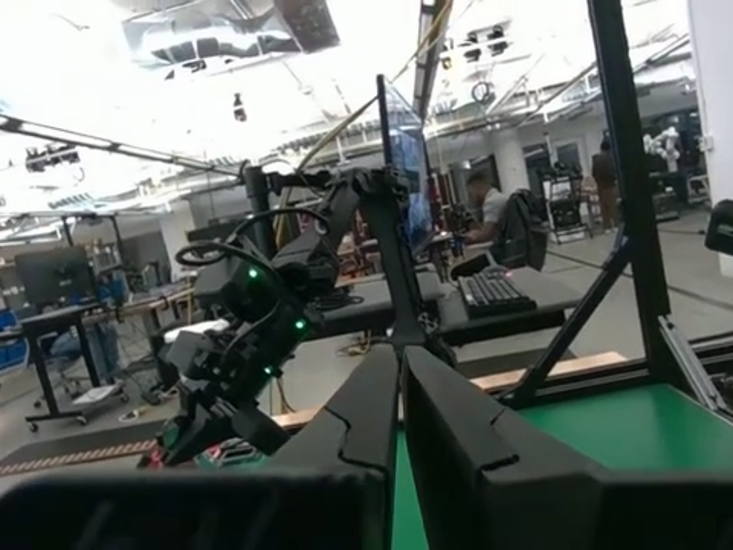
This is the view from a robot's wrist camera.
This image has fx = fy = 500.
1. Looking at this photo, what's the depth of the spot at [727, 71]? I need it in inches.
Roughly 142.6 inches
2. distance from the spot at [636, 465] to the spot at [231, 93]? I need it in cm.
Roughly 538.6 centimetres
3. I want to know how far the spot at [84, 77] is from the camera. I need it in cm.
Roughly 403.6 centimetres
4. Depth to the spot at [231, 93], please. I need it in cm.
Roughly 520.6 centimetres
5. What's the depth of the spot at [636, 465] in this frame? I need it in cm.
Roughly 58.5 centimetres
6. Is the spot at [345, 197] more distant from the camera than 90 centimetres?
Nope
